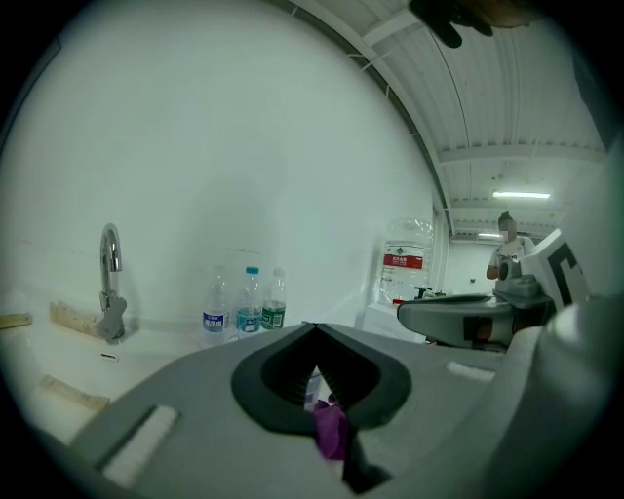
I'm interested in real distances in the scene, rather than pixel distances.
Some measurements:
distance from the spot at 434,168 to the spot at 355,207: 251.4 cm
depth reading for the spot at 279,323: 36.3 cm
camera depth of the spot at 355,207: 69.9 cm
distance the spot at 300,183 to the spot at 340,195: 21.1 cm
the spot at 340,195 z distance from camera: 63.3 cm
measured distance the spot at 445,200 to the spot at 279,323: 428.7 cm
